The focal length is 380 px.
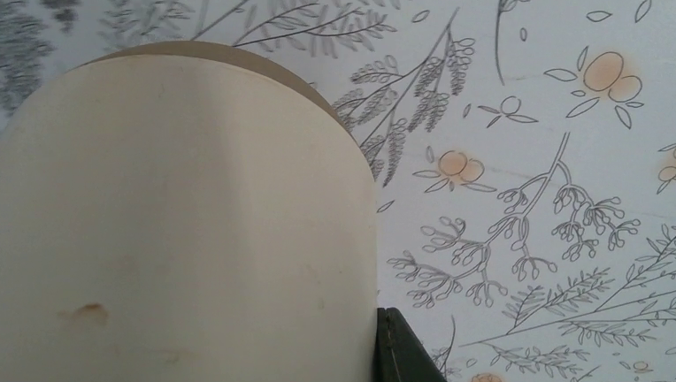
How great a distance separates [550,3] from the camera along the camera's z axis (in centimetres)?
11.7

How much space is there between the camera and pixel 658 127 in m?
0.129

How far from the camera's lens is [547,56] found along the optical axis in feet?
0.407

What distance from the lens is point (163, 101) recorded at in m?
0.072

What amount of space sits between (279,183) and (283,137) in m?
0.011

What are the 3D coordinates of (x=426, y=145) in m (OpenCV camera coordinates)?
(0.034, -0.017, 0.146)

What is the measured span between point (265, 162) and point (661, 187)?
15.0cm

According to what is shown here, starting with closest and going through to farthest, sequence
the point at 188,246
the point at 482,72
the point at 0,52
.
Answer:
the point at 188,246 < the point at 482,72 < the point at 0,52

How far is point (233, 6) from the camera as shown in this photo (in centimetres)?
13.3

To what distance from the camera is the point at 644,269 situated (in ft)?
0.511

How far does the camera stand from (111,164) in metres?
0.066

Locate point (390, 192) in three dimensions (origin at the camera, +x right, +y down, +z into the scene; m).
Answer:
(0.022, 0.001, 0.158)

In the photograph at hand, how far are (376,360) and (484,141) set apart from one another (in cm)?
9.2

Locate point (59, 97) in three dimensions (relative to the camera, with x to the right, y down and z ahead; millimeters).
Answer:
(-54, -18, 75)

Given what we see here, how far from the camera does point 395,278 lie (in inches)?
7.06

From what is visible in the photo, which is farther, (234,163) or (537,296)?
(537,296)

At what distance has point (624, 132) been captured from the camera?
0.131m

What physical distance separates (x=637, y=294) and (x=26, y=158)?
21.5 cm

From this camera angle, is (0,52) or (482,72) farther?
(0,52)

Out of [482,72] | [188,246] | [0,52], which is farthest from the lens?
[0,52]

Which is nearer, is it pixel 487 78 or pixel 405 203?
pixel 487 78

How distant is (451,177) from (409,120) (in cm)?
2.9

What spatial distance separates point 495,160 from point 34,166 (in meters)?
0.137
